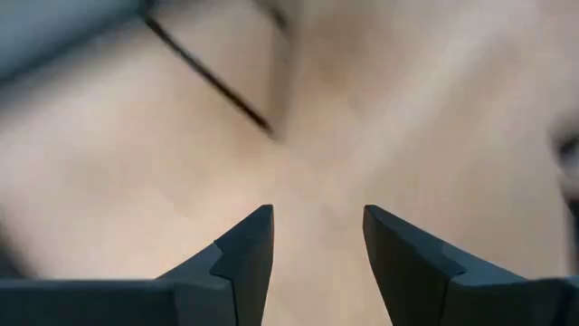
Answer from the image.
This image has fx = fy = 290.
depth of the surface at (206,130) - 306 mm
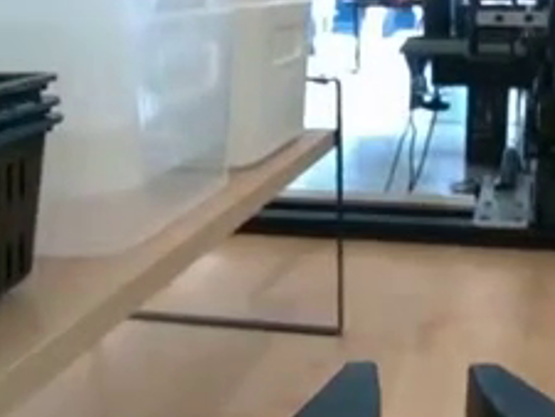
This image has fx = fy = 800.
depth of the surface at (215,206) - 355 mm
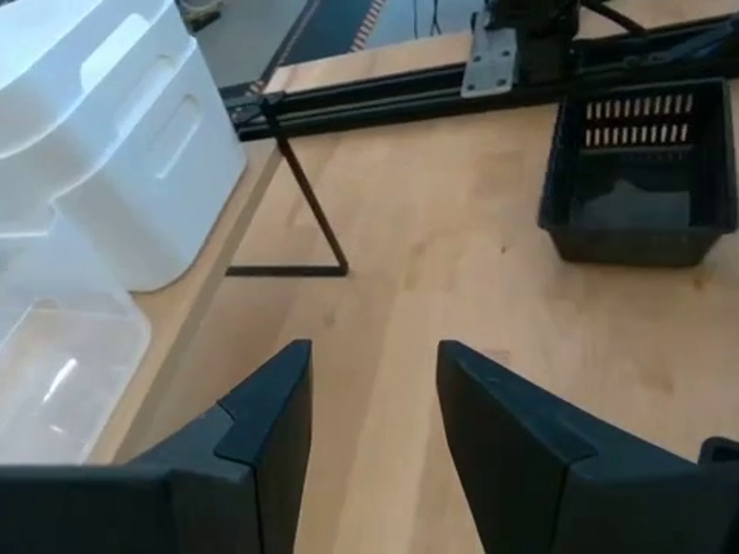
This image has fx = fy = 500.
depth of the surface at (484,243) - 414 mm
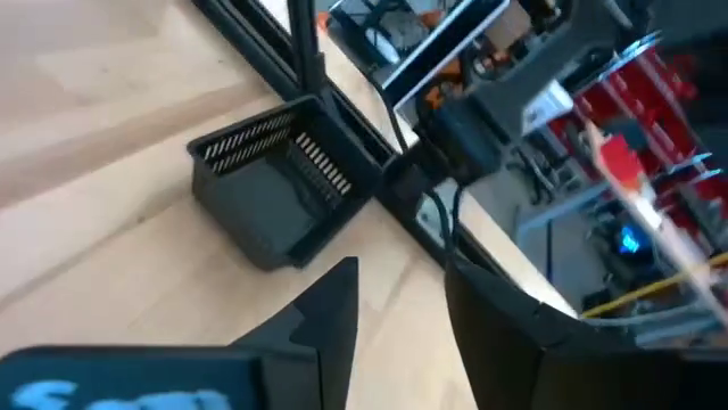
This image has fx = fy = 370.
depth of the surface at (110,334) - 215 mm
